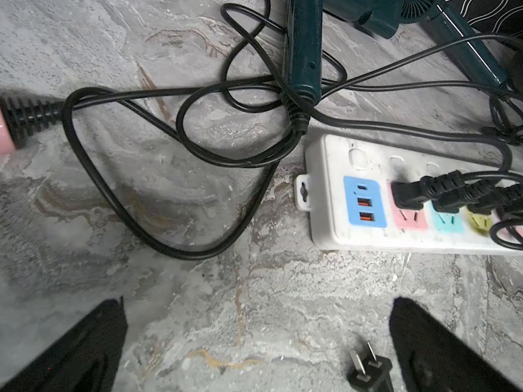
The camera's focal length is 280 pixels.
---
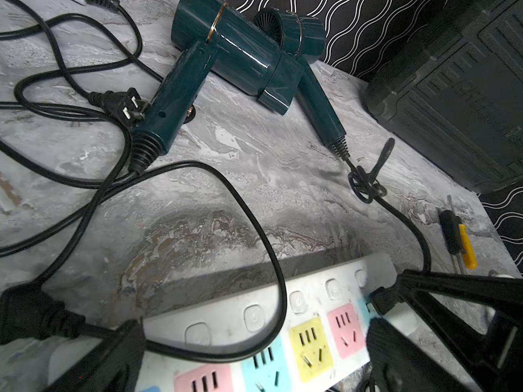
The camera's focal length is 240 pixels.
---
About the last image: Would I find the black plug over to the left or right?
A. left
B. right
A.

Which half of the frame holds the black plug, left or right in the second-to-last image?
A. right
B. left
A.

